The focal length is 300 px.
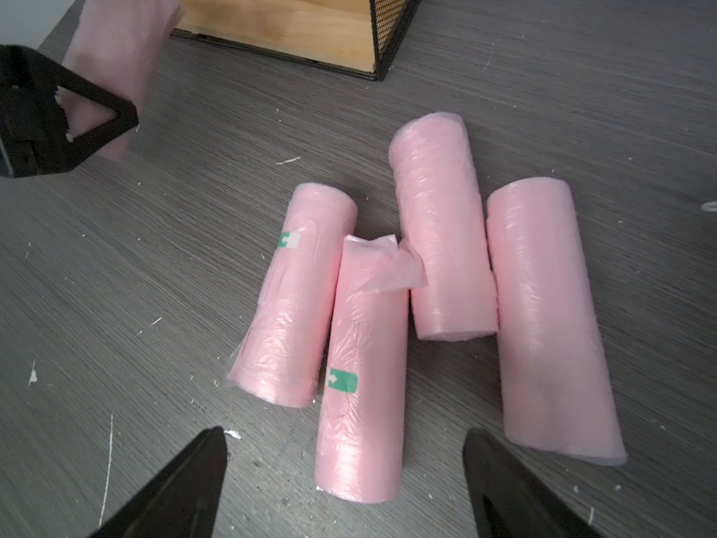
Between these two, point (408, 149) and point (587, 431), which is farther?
point (408, 149)

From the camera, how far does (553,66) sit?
0.25m

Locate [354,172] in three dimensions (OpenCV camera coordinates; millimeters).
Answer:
(-4, -77, 257)

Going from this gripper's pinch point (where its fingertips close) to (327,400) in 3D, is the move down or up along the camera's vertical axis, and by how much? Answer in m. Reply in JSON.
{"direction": "down", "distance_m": 0.019}

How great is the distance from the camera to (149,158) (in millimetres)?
306

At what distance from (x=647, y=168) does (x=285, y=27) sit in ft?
1.06

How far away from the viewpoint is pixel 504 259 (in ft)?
0.58

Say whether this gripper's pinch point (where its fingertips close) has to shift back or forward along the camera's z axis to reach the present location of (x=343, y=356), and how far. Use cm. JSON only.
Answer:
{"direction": "forward", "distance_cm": 7.9}

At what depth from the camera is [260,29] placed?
0.993ft

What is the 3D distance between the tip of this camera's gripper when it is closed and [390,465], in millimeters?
86

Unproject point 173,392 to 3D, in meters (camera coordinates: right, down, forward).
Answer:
(-0.148, 0.091, 0.235)

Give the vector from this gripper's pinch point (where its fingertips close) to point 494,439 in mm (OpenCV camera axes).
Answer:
(41, -6, -8)

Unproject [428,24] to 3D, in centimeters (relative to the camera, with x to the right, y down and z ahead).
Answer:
(6.4, -21.2, 28.4)

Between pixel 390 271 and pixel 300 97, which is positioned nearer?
pixel 390 271

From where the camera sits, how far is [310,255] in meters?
0.19

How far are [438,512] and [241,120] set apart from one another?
33.9 cm

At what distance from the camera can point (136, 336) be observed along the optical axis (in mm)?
254

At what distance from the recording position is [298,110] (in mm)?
285

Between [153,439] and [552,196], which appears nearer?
[552,196]

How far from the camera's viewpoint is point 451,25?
10.98 inches

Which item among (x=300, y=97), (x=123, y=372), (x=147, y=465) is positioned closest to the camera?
(x=147, y=465)

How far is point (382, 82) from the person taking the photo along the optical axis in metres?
0.28

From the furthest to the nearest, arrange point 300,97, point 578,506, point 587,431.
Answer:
point 300,97 → point 578,506 → point 587,431

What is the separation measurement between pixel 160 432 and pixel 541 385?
265 mm

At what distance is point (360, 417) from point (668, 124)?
282 millimetres

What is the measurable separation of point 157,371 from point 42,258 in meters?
0.19

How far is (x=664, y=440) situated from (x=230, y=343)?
0.28m
